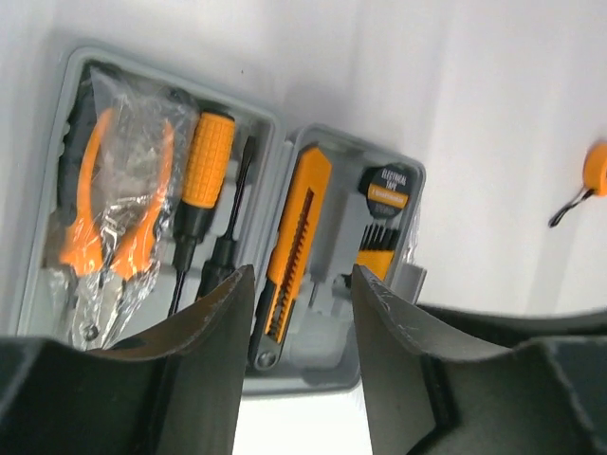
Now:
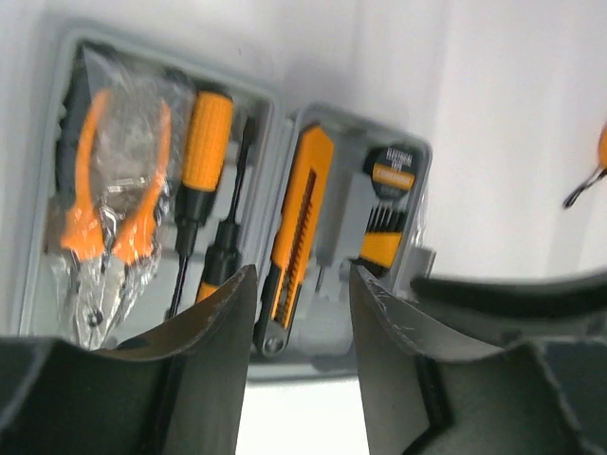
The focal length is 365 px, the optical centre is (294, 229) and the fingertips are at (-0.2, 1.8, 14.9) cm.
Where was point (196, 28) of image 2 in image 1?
[199, 48]
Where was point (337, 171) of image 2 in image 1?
[333, 189]
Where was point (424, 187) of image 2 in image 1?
[417, 206]
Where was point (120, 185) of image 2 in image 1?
[122, 202]
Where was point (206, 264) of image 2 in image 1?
[202, 279]
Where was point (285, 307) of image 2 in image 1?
[278, 322]
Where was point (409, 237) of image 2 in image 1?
[401, 254]
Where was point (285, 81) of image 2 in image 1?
[285, 102]
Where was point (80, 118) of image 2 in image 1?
[84, 137]
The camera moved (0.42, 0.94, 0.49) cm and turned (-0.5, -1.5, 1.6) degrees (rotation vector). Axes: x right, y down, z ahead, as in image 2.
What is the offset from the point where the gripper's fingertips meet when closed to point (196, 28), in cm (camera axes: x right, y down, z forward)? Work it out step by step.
In image 1: (199, 48)
Lens distortion: small
Without the rotation = (199, 48) rotated by (0.5, 1.5, -1.6) degrees = (204, 48)
Disparity in y = 48 - 28 = 20 px
Pixels from centre = 48 - 229 = -181 px
Depth = (focal length * move down - pixels from centre * move ahead) / disparity = (365 * 0.94 - (-181) * 0.49) / 20 = (343.1 - (-88.69)) / 20 = 431.79 / 20 = 21.6 cm
Right of the camera = (x - centre x) * depth / focal length = (196 - 294) * 21.6 / 365 = -5.8 cm
Down from the camera = (y - centre y) * depth / focal length = (28 - 229) * 21.6 / 365 = -11.9 cm
Offset = (right, down, depth) - fingertips = (-5.8, -11.9, 21.6) - (-0.2, 1.8, 14.9) = (-5.6, -13.7, 6.7) cm
Would the fingertips close on that exact spot? no
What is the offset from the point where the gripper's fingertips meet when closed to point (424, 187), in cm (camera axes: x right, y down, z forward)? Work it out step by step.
In image 1: (417, 206)
Lens distortion: small
Without the rotation = (417, 206) rotated by (0.5, 1.5, -1.6) degrees = (427, 199)
Disparity in y = 199 - 187 = 12 px
Pixels from centre = 199 - 229 = -30 px
Depth = (focal length * move down - pixels from centre * move ahead) / disparity = (365 * 0.94 - (-30) * 0.49) / 12 = (343.1 - (-14.7)) / 12 = 357.8 / 12 = 29.8 cm
Right of the camera ~ 10.8 cm
Down from the camera ~ -3.5 cm
Offset = (right, down, depth) - fingertips = (10.8, -3.5, 29.8) - (-0.2, 1.8, 14.9) = (11.0, -5.3, 14.9) cm
Would the fingertips close on that exact spot? no
